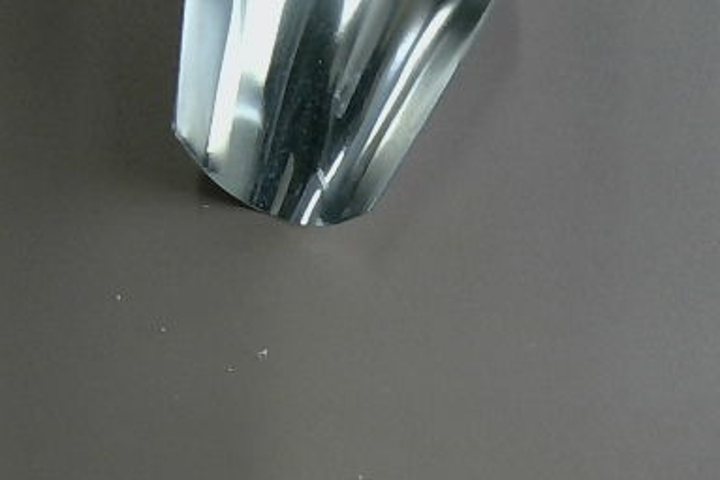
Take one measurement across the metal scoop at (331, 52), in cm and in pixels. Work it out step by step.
Real size ~ 8.7 cm
Edges: (181, 39), (458, 64)
Size in the image = sqrt((458 - 181)**2 + (64 - 39)**2) = 278 px
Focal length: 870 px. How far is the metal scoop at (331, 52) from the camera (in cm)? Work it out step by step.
Depth = focal length * real size / size in the image = 870 * 8.7 / 278 = 27.2 cm
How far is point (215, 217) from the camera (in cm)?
30.0
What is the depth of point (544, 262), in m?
0.301
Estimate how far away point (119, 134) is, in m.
0.299
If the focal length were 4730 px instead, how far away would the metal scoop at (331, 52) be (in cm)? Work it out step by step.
Depth = focal length * real size / size in the image = 4730 * 8.7 / 278 = 148.0 cm
